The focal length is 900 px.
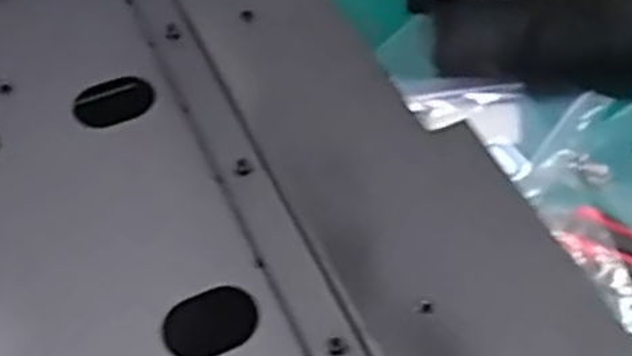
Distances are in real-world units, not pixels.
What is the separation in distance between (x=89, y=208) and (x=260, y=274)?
0.072m

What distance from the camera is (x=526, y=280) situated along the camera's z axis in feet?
1.079

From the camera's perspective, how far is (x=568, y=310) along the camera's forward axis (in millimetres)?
322

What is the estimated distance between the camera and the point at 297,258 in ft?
1.106

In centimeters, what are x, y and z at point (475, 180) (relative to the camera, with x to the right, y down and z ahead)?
(6.5, 0.1, 36.0)

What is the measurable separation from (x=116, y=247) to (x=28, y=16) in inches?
5.38

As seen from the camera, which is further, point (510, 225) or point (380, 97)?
point (380, 97)

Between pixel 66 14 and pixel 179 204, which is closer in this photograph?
pixel 179 204

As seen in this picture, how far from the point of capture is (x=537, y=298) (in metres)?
0.325

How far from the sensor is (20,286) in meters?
0.333

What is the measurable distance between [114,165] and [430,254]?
12.9cm

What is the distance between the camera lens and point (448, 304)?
0.328 m

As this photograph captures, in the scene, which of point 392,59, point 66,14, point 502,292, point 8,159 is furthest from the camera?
point 392,59

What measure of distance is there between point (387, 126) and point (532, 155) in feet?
0.438

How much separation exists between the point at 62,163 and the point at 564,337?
8.04 inches

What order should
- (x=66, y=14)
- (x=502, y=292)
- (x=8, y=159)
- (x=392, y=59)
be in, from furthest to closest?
(x=392, y=59) → (x=66, y=14) → (x=8, y=159) → (x=502, y=292)

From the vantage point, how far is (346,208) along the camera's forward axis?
13.85 inches

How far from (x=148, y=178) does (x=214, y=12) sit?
0.099 m

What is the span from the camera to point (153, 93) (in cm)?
39.1

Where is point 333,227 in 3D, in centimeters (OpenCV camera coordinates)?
(0.7, 1.9, 34.6)

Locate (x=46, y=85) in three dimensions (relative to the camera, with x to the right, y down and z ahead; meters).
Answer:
(-0.117, -0.041, 0.393)

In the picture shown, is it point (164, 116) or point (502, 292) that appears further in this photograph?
point (164, 116)

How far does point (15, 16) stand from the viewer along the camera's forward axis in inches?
16.42
